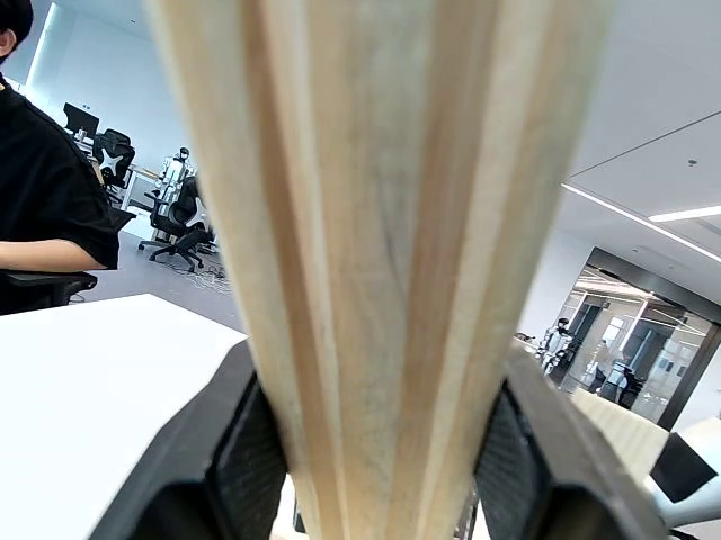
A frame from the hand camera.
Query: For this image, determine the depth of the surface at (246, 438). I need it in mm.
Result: 60 millimetres.
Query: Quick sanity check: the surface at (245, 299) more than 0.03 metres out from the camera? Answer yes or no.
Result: Yes.
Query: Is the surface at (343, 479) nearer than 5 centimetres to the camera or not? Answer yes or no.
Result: No.
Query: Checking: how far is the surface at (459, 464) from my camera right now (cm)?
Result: 7.1 centimetres.
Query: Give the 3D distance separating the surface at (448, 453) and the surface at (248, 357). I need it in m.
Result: 0.046 metres.
